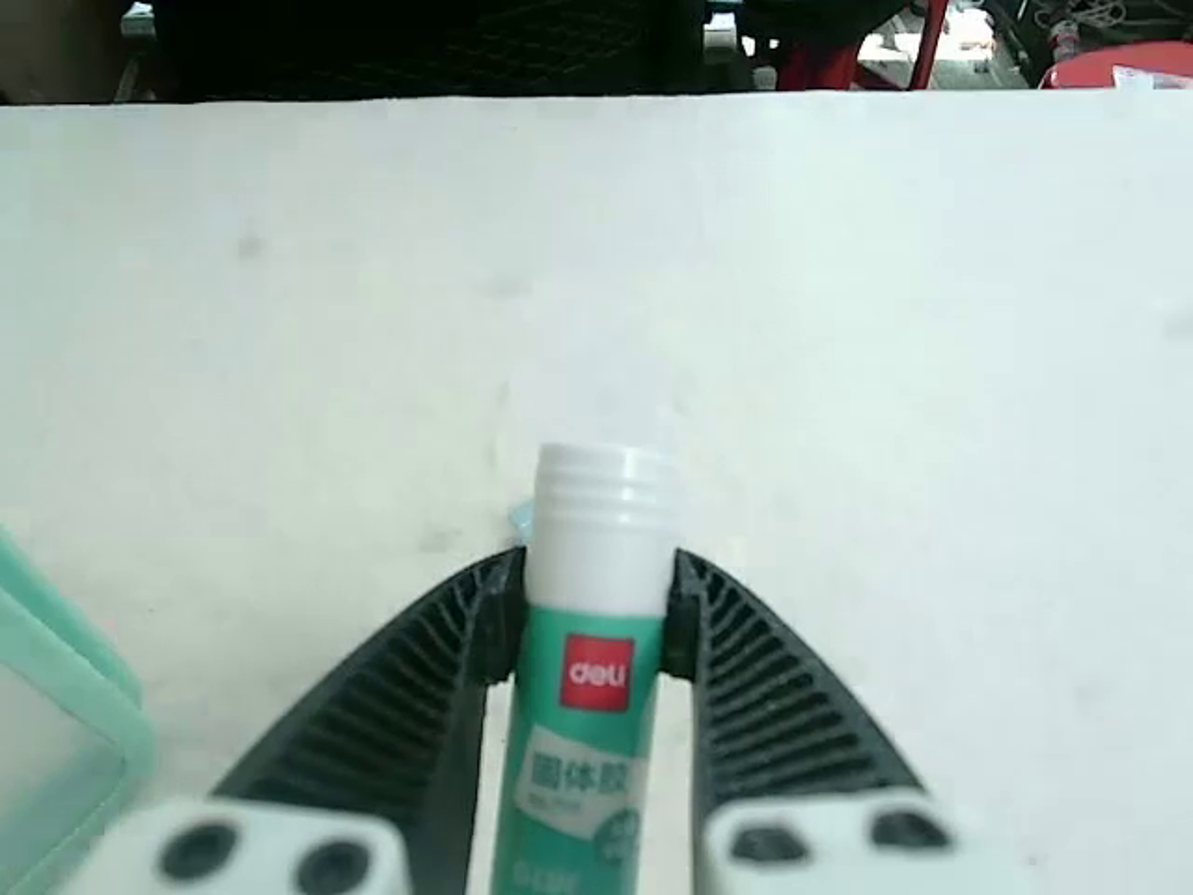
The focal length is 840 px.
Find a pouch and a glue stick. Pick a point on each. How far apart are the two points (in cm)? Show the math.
Pouch: pixel (56, 744), depth: about 23.5 cm
Glue stick: pixel (599, 614), depth: about 12.2 cm
Difference in the image plane: about 16.4 cm
Depth difference = 23.5 - 12.2 = 11.3 cm
Straight-line distance = sqrt(difference in the image plane^2 + depth difference^2) = sqrt(16.4^2 + 11.3^2) = 19.9 cm
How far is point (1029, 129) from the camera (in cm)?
44.8
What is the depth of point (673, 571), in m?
0.132
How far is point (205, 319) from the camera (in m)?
0.335
